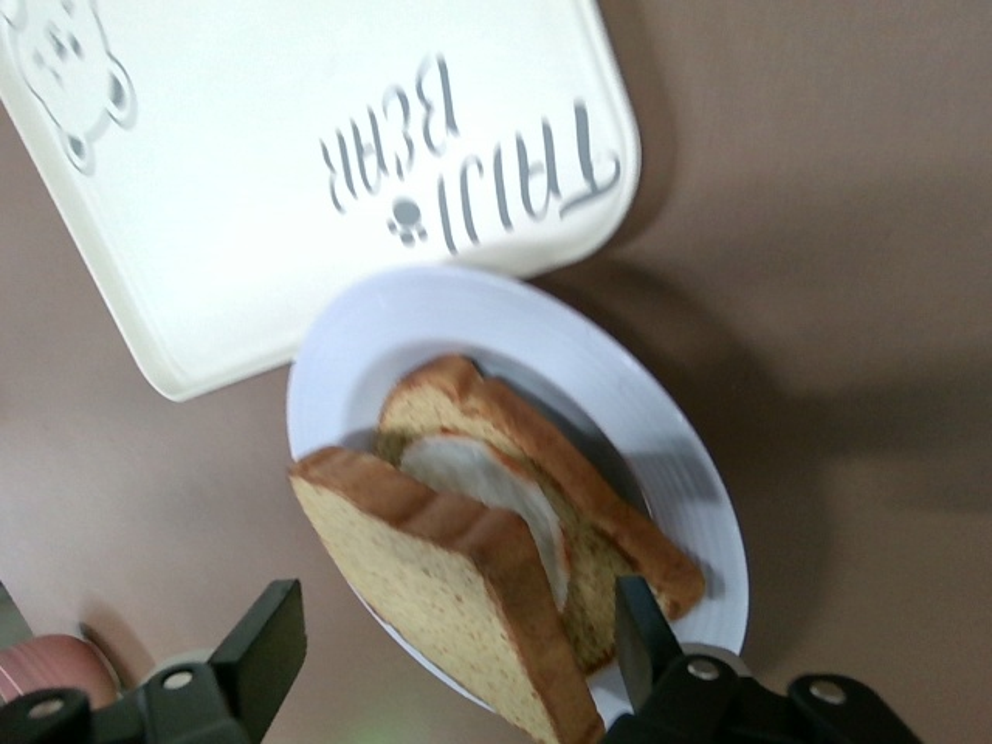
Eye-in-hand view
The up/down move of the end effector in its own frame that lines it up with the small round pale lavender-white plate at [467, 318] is 7.3cm up.
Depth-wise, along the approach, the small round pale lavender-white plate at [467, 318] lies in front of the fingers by 6.1cm.
